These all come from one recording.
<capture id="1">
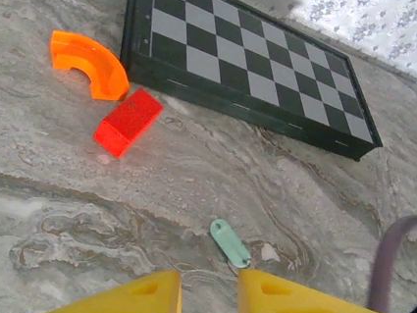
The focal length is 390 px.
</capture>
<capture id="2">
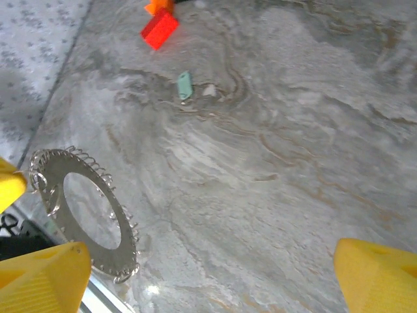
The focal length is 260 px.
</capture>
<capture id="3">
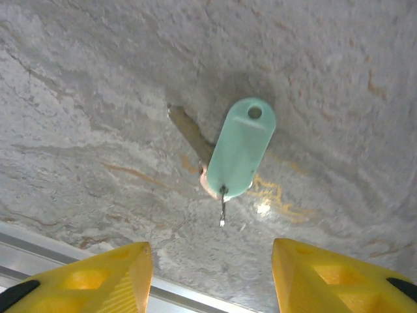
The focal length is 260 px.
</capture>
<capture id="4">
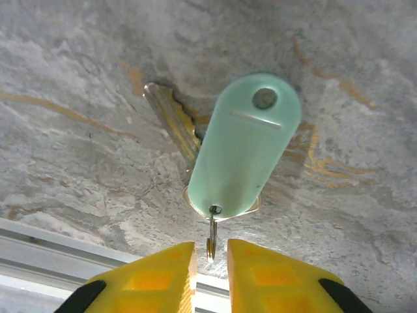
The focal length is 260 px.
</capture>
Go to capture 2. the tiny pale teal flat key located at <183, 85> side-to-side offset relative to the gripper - Left: 3.6 cm.
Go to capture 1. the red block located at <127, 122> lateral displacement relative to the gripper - Left: 6.9 cm.
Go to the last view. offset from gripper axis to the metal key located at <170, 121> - Left: 1.1 cm and up: 5.1 cm.
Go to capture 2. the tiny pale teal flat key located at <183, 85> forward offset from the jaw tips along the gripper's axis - 30.5 cm.
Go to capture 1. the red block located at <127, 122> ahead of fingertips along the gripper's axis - 23.6 cm.
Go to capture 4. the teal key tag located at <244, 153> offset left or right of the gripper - Right: 0.9 cm.
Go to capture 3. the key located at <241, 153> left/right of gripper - Right.
